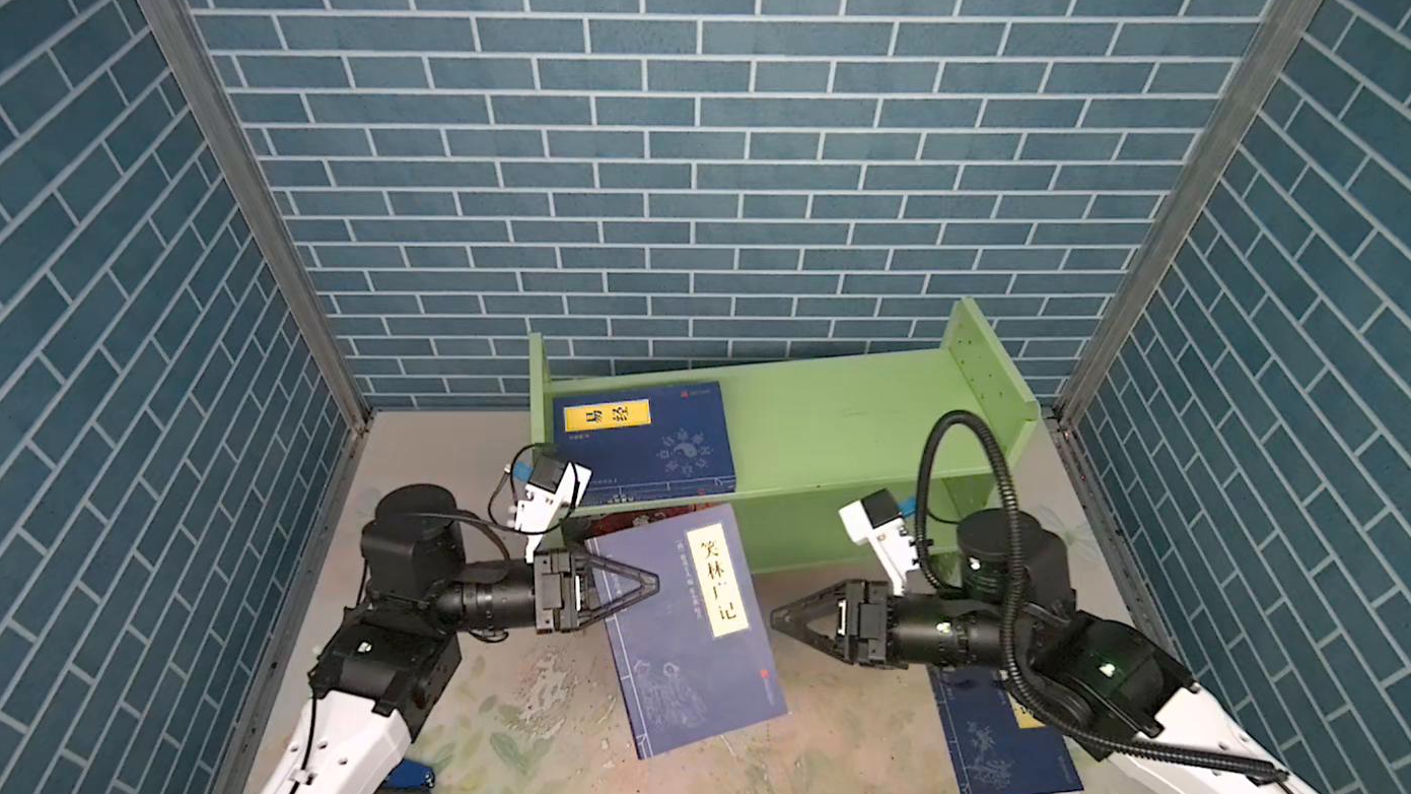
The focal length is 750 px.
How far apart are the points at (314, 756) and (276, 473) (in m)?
0.70
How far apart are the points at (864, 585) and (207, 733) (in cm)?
80.6
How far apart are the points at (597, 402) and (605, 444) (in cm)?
5.4
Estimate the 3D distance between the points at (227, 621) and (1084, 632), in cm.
95.2
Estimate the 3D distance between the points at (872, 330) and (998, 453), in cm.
70.7
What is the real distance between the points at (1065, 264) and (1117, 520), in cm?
40.4
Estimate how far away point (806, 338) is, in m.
1.18
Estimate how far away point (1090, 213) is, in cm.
101.6
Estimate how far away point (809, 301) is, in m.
1.12
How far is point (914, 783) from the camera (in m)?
0.86
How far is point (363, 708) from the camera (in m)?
0.51
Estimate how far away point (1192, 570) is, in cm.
98.4
